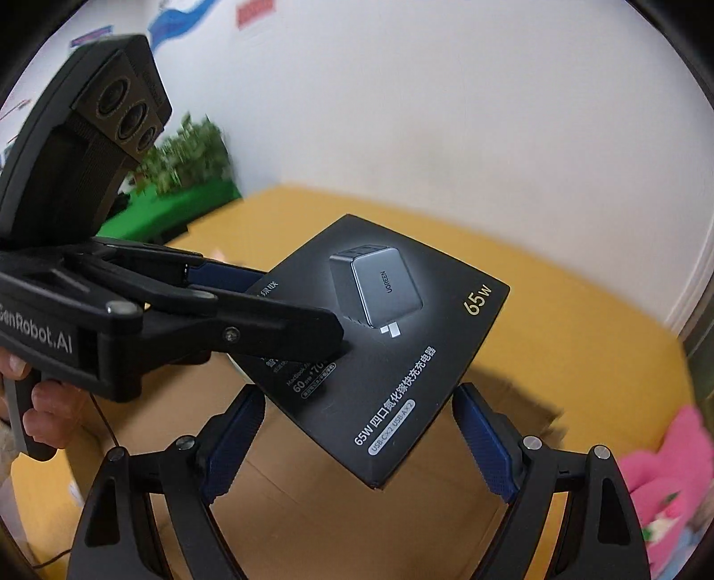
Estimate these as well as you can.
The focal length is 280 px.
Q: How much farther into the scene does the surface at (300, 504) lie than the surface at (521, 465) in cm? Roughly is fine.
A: 14cm
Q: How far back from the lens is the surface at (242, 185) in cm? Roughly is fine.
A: 101cm
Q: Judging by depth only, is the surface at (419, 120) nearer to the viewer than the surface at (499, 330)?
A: Nope
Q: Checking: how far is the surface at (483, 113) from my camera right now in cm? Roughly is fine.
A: 42cm
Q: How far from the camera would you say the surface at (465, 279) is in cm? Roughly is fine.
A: 14cm
